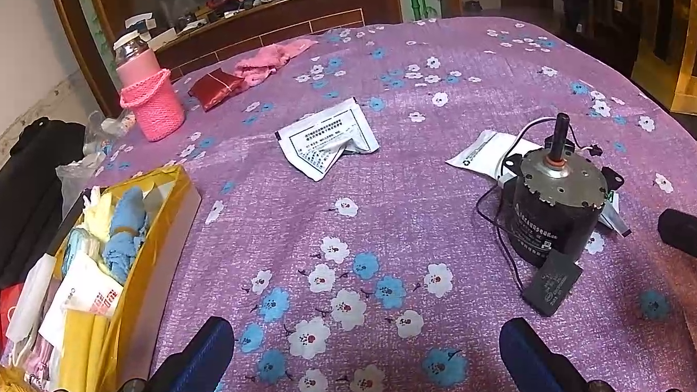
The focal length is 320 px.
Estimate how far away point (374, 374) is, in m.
0.153
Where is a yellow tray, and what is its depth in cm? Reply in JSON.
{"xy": [165, 230], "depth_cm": 21.7}
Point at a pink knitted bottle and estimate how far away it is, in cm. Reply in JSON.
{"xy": [149, 95], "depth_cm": 36.6}
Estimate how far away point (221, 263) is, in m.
0.219
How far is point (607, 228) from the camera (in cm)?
18.2
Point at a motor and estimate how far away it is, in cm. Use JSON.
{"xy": [555, 204], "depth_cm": 14.4}
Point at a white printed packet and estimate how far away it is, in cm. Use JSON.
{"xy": [327, 137], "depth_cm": 28.6}
